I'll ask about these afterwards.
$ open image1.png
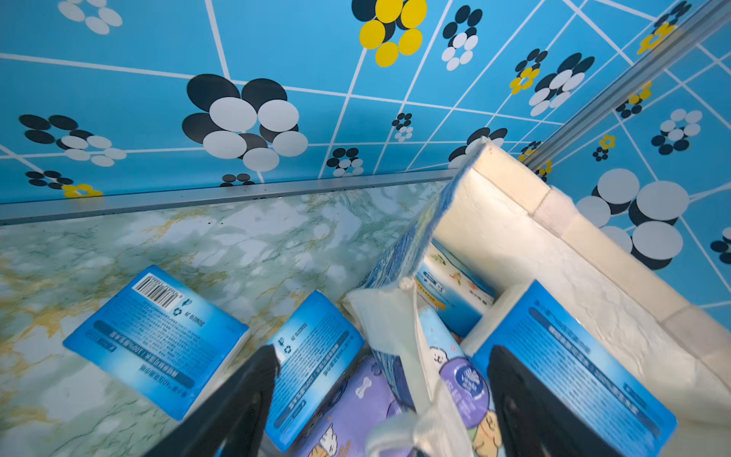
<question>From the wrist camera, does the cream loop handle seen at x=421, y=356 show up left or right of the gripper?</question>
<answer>Right</answer>
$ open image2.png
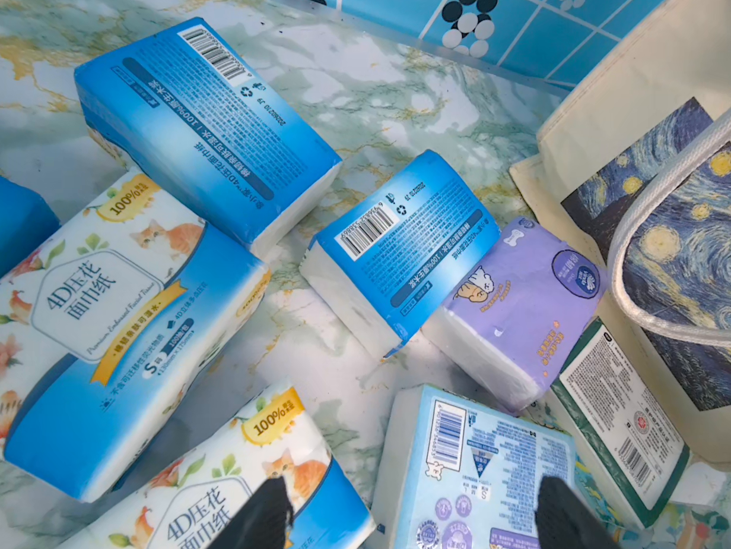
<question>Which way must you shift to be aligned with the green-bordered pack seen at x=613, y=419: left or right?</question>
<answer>Right</answer>
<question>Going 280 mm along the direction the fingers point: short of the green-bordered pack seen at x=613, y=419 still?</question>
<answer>No</answer>
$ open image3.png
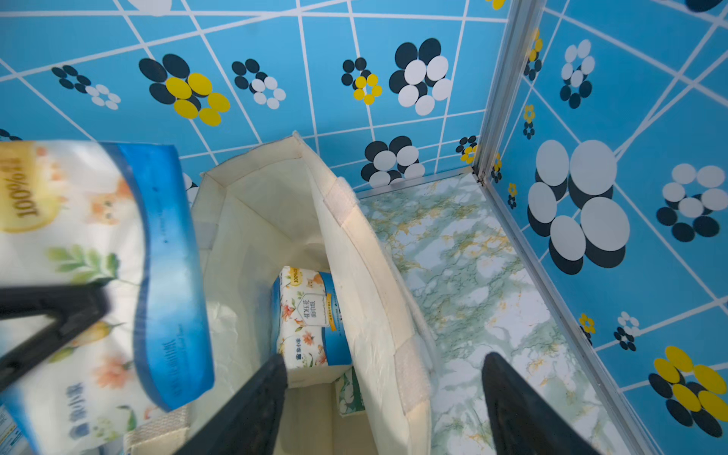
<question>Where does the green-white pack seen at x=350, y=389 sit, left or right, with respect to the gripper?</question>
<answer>Left</answer>
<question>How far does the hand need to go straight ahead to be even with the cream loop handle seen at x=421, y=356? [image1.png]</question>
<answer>~48 mm</answer>
